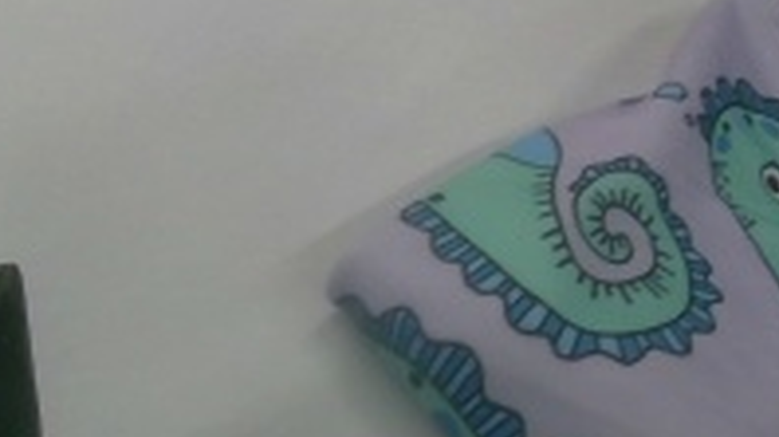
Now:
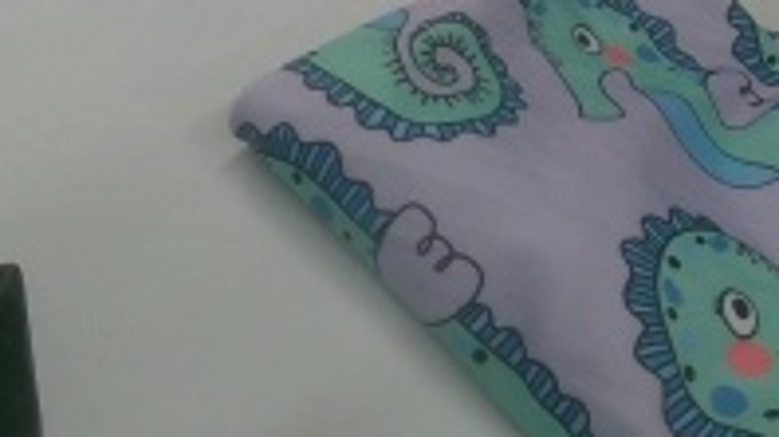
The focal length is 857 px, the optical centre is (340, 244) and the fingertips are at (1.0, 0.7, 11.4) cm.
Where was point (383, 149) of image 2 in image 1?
[543, 367]
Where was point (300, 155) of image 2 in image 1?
[425, 356]
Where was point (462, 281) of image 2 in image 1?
out of view
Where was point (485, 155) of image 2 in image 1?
[684, 389]
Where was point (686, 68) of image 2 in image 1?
out of view
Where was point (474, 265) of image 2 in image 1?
out of view
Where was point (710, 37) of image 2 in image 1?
out of view
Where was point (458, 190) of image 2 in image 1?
out of view
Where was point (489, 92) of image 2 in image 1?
[673, 275]
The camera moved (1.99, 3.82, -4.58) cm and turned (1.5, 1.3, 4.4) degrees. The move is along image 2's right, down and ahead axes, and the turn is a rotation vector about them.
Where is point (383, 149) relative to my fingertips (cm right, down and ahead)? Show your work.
Match in image 1: (543, 367)
Lens distortion: small
Corrected for the turn = (543, 367) rotated by (-1.5, -1.3, -4.4) degrees = (533, 374)
Disparity in y = 374 − 149 = 225 px
Pixels from centre = 374 − 244 = 130 px
Depth = (focal length × move down − pixels from centre × move ahead) / disparity = (857 × 3.82 − 130 × (-4.58)) / 225 = (3273.74 − (-595.4)) / 225 = 3869.14 / 225 = 17.2 cm
Right of the camera = (x − centre x) × depth / focal length = (383 − 340) × 17.2 / 857 = 0.9 cm
Down from the camera = (y − centre y) × depth / focal length = (149 − 244) × 17.2 / 857 = -1.9 cm
From the fingertips = (right, down, depth) − fingertips = (0.9, -1.9, 17.2) − (1.0, 0.7, 11.4) = (-0.1, -2.6, 5.8) cm
Between the fingers? no
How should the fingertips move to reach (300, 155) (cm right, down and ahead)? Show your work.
Match in image 1: (425, 356)
Lens distortion: small
Corrected for the turn = (425, 356) rotated by (-1.5, -1.3, -4.4) degrees = (415, 372)
Disparity in y = 372 − 155 = 217 px
Pixels from centre = 372 − 244 = 128 px
Depth = (focal length × move down − pixels from centre × move ahead) / disparity = (857 × 3.82 − 128 × (-4.58)) / 217 = (3273.74 − (-586.24)) / 217 = 3859.98 / 217 = 17.8 cm
Right of the camera = (x − centre x) × depth / focal length = (300 − 340) × 17.8 / 857 = -0.8 cm
Down from the camera = (y − centre y) × depth / focal length = (155 − 244) × 17.8 / 857 = -1.8 cm
From the fingertips = (right, down, depth) − fingertips = (-0.8, -1.8, 17.8) − (1.0, 0.7, 11.4) = (-1.8, -2.5, 6.4) cm
Between the fingers? no
